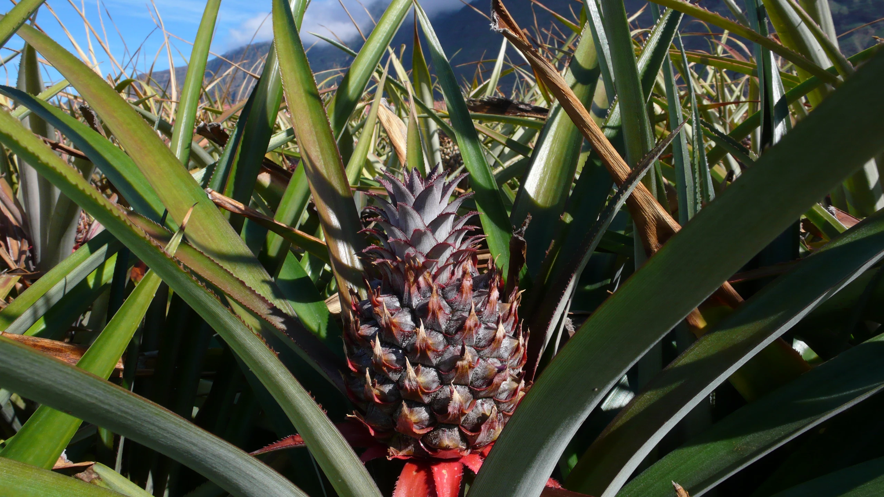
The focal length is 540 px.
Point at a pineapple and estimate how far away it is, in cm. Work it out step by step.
Position in the image: (432, 330)
Edge pixels: (416, 171), (445, 457)
Span in the image = sqrt((445 - 416)**2 + (457 - 171)**2) = 287 px
True span ~ 19.2 cm
Depth = focal length * true span / span in the image = 540 * 19.2 / 287 = 36.1 cm
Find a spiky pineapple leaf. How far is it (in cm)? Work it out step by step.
Position in the image: (159, 169)
Edge pixels: (27, 26), (284, 310)
Span in the image = sqrt((284 - 27)**2 + (310 - 26)**2) = 383 px
True span ~ 27.5 cm
Depth = focal length * true span / span in the image = 540 * 27.5 / 383 = 38.8 cm
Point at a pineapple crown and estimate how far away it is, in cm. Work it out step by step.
Position in the image: (420, 227)
Edge pixels: (403, 291), (436, 167)
Span in the image = sqrt((436 - 403)**2 + (291 - 167)**2) = 128 px
True span ~ 9.0 cm
Depth = focal length * true span / span in the image = 540 * 9.0 / 128 = 38.0 cm
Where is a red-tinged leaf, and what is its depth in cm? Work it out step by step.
Position in the image: (345, 430)
Edge pixels: (249, 453), (373, 437)
Span in the image = sqrt((373 - 249)**2 + (453 - 437)**2) = 125 px
True span ~ 8.5 cm
Depth = focal length * true span / span in the image = 540 * 8.5 / 125 = 36.7 cm
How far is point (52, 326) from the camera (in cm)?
45.9
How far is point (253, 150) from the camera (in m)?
0.498
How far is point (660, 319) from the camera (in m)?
0.204
